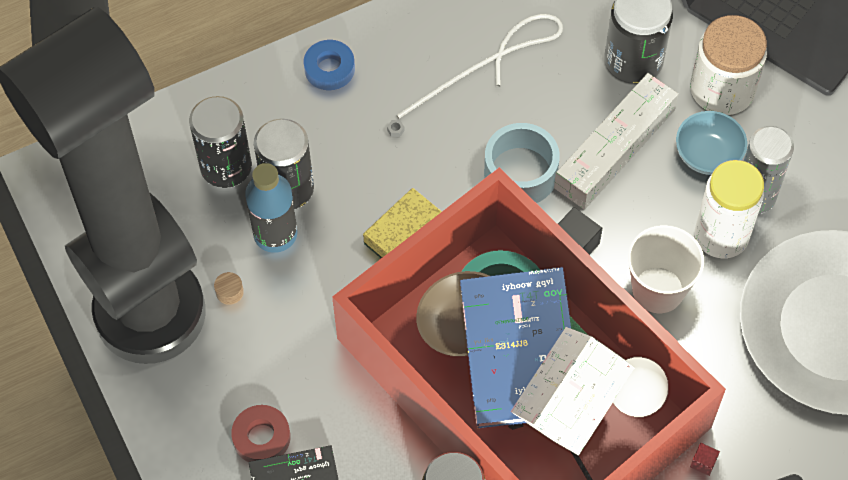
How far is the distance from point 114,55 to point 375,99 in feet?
2.284

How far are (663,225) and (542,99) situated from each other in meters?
0.279

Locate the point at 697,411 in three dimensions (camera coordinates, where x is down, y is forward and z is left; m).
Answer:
(0.192, 2.026, -0.305)

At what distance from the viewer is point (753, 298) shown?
86.68 inches

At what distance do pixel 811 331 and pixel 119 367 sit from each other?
83.7 centimetres

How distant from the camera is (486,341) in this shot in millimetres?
2084

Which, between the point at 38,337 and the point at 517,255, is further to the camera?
the point at 38,337

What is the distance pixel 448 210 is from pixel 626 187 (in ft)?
0.897

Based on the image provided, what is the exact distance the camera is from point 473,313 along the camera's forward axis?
209.9 cm

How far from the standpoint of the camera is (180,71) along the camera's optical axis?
3.145 meters

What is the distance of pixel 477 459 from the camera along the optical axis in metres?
2.028

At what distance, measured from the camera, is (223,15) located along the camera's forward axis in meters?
3.197

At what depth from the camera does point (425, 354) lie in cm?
218.8

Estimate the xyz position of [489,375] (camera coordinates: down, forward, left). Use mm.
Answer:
(154, 2068, -75)

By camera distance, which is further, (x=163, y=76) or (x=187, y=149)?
(x=163, y=76)

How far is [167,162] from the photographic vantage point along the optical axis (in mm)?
2315

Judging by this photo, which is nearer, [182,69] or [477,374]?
[477,374]

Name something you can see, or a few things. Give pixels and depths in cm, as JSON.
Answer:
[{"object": "can", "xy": [287, 156], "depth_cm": 217.7}, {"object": "ball", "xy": [642, 389], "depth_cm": 201.8}]
